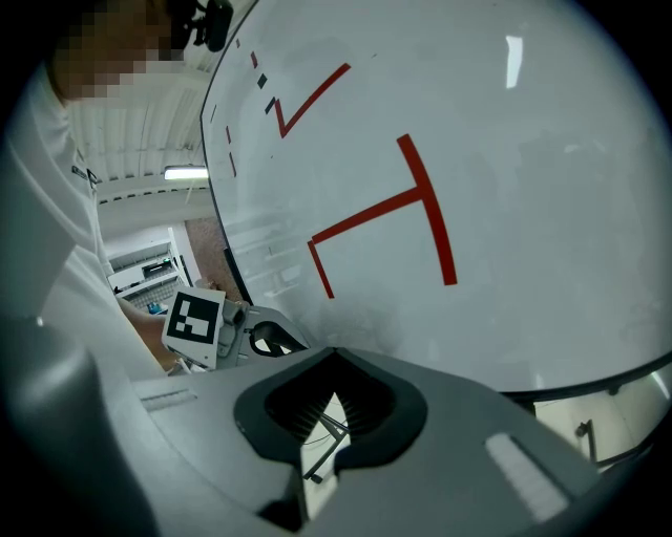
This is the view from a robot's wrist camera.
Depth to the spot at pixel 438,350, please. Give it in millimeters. 137
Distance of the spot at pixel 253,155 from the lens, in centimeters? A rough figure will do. 21
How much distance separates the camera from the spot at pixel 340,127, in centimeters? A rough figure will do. 12
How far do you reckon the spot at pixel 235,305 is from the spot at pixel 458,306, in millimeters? 240
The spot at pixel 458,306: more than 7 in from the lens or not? Nope
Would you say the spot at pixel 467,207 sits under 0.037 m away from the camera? Nope
